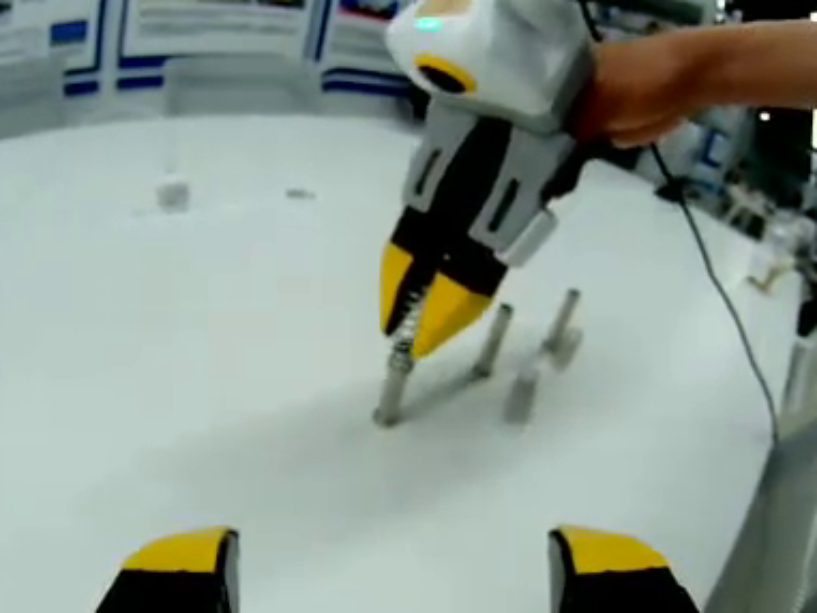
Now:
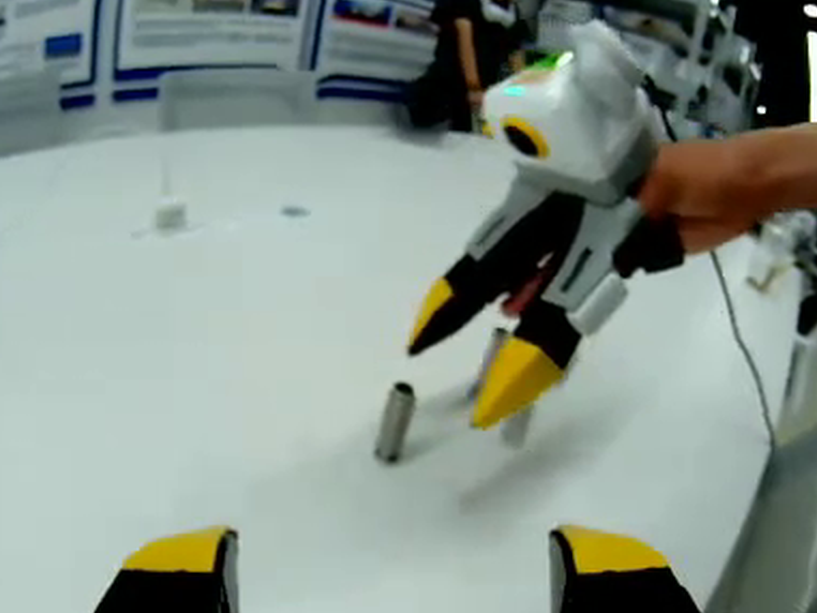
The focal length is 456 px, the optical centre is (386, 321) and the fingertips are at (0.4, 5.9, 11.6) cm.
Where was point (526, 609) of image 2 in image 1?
[521, 598]
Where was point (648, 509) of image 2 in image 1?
[646, 502]
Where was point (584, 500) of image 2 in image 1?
[580, 490]
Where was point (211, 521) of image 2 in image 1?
[211, 520]
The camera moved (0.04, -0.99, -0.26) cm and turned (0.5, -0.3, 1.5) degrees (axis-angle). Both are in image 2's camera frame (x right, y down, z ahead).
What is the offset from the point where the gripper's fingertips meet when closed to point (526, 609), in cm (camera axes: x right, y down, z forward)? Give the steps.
Match in image 1: (521, 598)
Lens distortion: too large to triangulate
Estimated depth: about 19.4 cm
Right of the camera: about 7.2 cm
Down from the camera: about 14.9 cm
From the fingertips = (right, down, depth) - fingertips = (7.2, 14.9, 19.4) - (0.4, 5.9, 11.6) = (6.8, 9.0, 7.8) cm
Between the fingers? no
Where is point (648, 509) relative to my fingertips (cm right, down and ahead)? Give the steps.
Match in image 1: (646, 502)
Lens distortion: too large to triangulate
Estimated depth: about 25.8 cm
Right of the camera: about 18.1 cm
Down from the camera: about 13.0 cm
From the fingertips = (right, down, depth) - fingertips = (18.1, 13.0, 25.8) - (0.4, 5.9, 11.6) = (17.7, 7.1, 14.2) cm
Between the fingers? no
